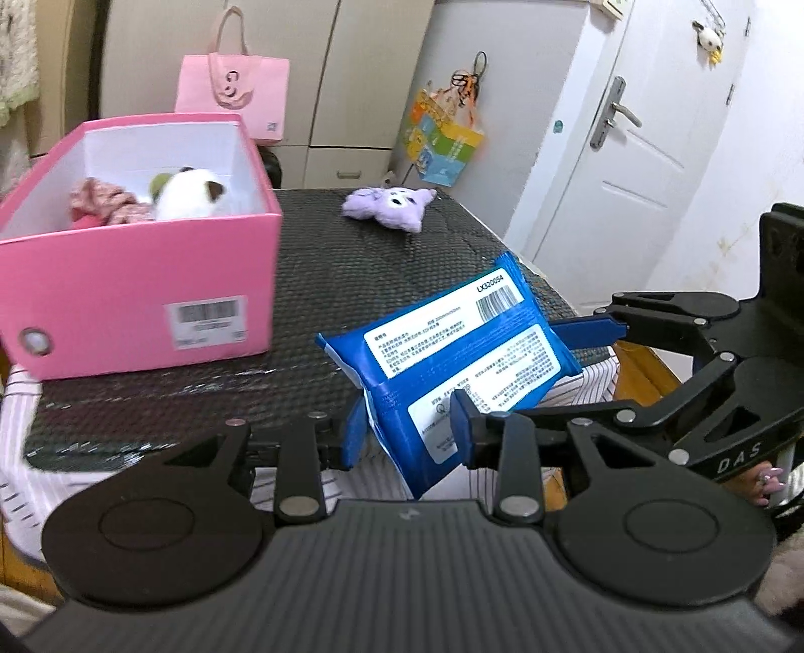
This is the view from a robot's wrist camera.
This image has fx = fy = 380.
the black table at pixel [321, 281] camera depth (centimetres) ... 34
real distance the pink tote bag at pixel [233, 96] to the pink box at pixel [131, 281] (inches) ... 36
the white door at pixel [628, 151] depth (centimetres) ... 91
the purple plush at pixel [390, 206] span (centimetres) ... 10
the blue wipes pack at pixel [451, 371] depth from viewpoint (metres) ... 0.17
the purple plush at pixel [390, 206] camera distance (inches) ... 17
